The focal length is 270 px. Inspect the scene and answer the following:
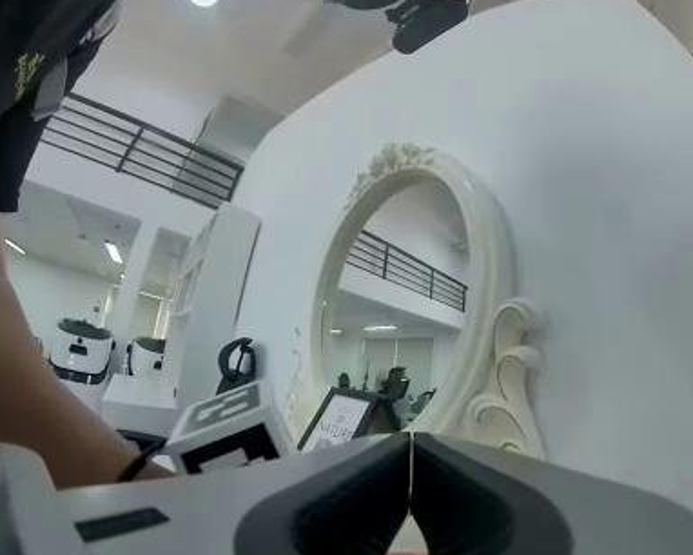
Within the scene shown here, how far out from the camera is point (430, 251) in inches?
21.87

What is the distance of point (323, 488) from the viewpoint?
6.3 cm

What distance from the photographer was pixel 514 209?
38.6 cm

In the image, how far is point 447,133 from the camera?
0.587 meters

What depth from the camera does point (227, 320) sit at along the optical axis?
1.524 metres

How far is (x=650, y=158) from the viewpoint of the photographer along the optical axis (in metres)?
0.219

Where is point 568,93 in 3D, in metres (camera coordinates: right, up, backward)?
(0.383, 0.361, -0.351)

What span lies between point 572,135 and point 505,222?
0.196 meters

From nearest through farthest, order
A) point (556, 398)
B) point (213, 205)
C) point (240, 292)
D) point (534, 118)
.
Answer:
point (556, 398), point (534, 118), point (240, 292), point (213, 205)

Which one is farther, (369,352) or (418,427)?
(369,352)

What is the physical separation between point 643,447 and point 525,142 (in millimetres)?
508

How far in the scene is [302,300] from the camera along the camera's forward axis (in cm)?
91.6

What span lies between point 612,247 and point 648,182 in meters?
0.115

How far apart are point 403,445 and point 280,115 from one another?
586.4cm

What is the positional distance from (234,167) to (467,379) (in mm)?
4517

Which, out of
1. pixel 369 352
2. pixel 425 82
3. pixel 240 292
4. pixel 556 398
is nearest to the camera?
pixel 556 398

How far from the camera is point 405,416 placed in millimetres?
452

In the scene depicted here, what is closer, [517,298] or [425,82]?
[517,298]

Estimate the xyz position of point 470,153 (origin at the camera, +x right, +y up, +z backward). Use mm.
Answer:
(244, 264, -504)

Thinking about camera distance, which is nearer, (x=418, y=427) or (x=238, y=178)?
(x=418, y=427)

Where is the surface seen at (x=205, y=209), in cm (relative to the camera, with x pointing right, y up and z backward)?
(-182.6, 87.8, -349.9)

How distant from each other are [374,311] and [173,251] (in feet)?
12.432

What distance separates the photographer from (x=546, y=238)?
1.071 ft
